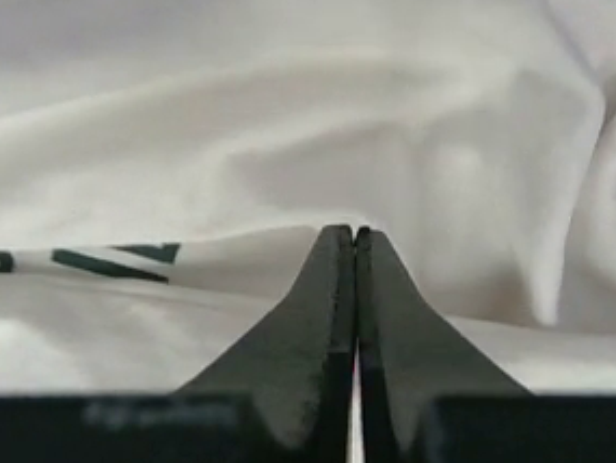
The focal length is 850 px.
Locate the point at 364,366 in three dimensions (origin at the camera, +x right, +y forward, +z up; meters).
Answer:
(0.006, 0.092, -0.014)

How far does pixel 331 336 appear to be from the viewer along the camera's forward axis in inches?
3.87

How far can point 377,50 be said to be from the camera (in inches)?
7.47

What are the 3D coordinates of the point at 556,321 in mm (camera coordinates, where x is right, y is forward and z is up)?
(63, 214, -23)

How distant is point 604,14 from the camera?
18.5 centimetres

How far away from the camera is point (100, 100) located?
0.630 feet

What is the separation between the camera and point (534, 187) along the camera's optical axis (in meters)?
0.202

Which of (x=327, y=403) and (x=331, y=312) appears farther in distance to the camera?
(x=331, y=312)

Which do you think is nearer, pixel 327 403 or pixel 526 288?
pixel 327 403

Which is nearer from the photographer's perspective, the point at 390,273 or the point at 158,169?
the point at 390,273

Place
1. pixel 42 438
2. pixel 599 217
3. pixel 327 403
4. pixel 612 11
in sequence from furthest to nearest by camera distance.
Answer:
pixel 599 217 > pixel 612 11 > pixel 327 403 > pixel 42 438

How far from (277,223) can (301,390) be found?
124mm

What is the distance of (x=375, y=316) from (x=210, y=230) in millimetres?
108

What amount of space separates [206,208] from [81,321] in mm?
44

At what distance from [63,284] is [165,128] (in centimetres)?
5.2

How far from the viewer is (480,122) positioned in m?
0.198

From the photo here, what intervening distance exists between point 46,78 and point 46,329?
6.4 cm

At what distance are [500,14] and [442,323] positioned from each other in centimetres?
10.5

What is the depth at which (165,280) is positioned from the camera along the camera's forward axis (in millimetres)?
224

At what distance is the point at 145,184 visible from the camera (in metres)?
0.201

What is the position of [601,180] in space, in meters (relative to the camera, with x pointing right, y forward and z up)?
(0.072, 0.202, 0.012)

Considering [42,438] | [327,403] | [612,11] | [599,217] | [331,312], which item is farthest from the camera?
[599,217]

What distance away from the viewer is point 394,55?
19.0 cm
